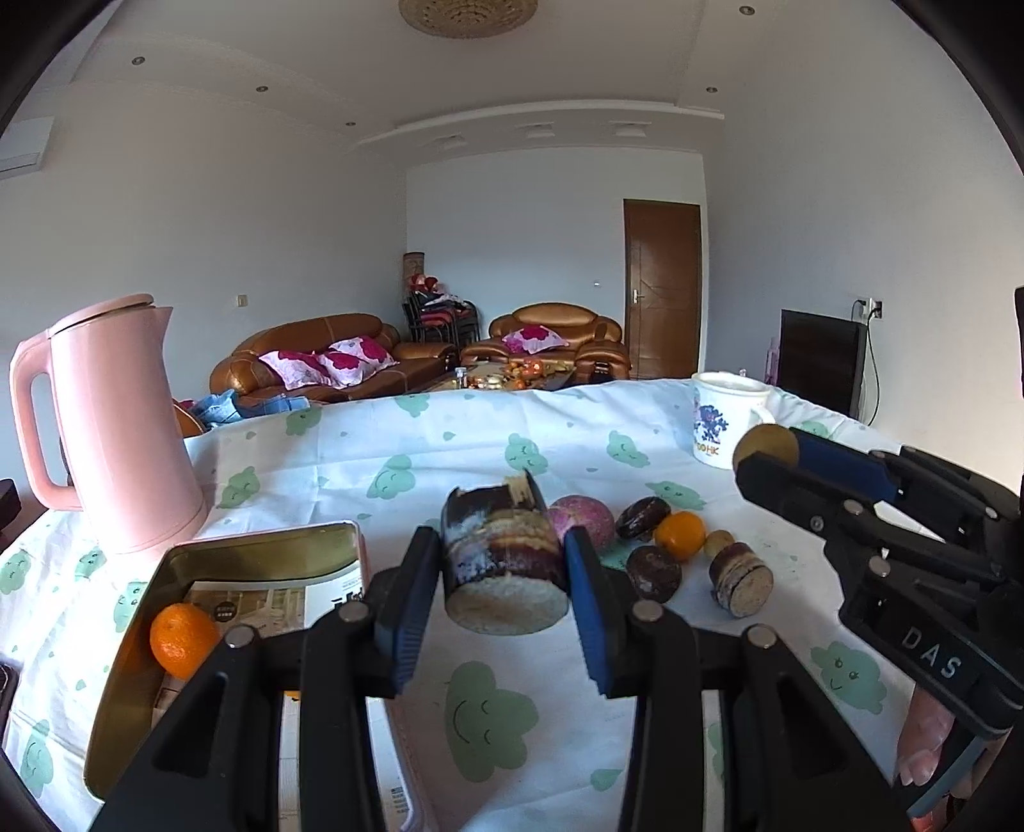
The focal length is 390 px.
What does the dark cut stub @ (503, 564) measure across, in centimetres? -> 3.4 cm, roughly.
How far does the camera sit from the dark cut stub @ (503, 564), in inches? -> The dark cut stub @ (503, 564) sits about 3.9 in away.
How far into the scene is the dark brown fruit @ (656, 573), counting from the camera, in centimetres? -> I'd say 21.9 cm.
